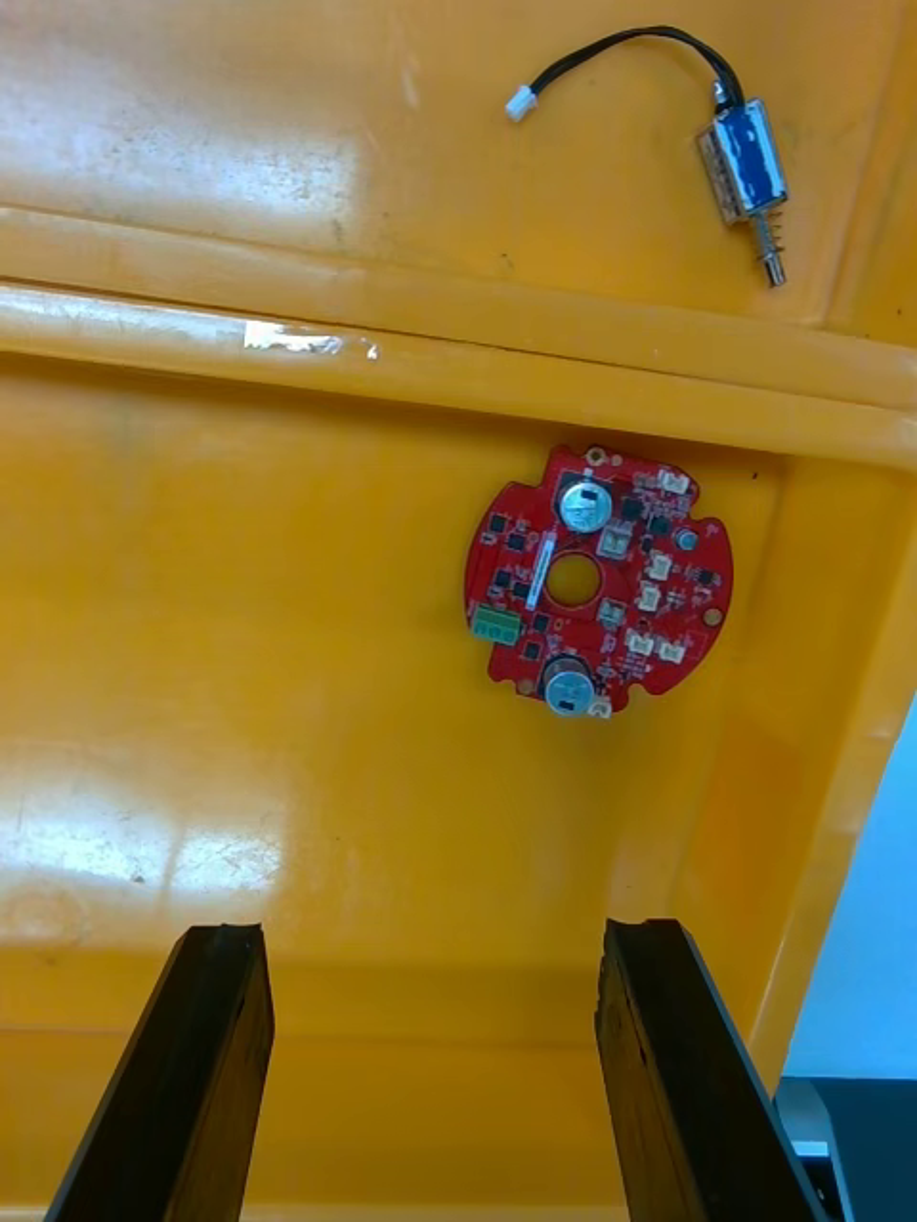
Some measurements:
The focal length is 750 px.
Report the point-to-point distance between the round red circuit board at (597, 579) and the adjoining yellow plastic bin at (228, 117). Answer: 184 mm
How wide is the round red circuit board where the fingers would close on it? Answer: 91 mm
